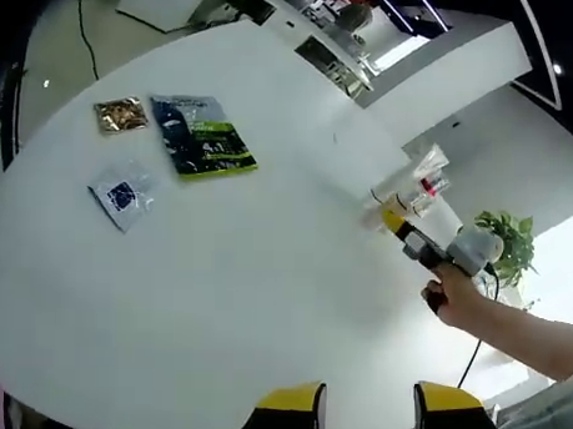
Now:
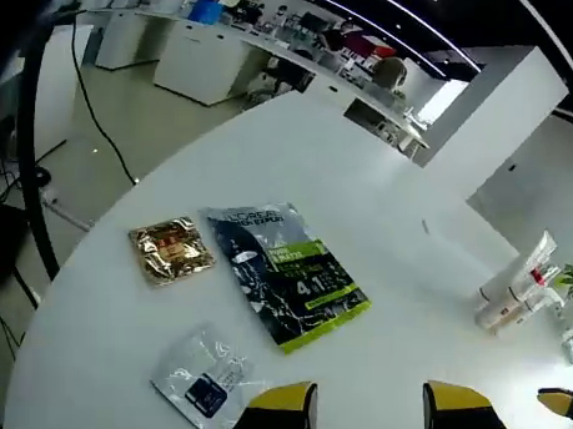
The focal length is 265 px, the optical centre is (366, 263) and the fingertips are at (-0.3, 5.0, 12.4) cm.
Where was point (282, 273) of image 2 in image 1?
[195, 136]
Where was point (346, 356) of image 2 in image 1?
[229, 194]
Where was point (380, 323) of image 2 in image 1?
[265, 183]
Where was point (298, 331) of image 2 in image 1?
[196, 169]
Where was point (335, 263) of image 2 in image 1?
[237, 139]
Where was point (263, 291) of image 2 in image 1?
[178, 143]
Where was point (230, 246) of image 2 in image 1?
[162, 116]
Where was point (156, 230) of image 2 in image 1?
[114, 103]
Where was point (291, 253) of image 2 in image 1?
[205, 126]
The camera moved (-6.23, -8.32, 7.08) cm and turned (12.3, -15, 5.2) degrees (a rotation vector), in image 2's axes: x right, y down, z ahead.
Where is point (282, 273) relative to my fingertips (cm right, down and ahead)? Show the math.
Match in image 1: (195, 136)
Lens distortion: too large to triangulate
Depth: about 23.1 cm
Right of the camera: about -7.6 cm
Down from the camera: about 0.9 cm
From the fingertips = (right, down, depth) - fingertips = (-7.6, 0.9, 23.1) - (-0.3, 5.0, 12.4) = (-7.3, -4.1, 10.7) cm
Would the fingertips close on that exact spot? no
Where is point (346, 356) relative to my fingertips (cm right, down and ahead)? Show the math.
Match in image 1: (229, 194)
Lens distortion: too large to triangulate
Depth: about 21.7 cm
Right of the camera: about -1.7 cm
Down from the camera: about 7.9 cm
From the fingertips = (right, down, depth) - fingertips = (-1.7, 7.9, 21.7) - (-0.3, 5.0, 12.4) = (-1.4, 2.9, 9.3) cm
Would the fingertips close on that exact spot? no
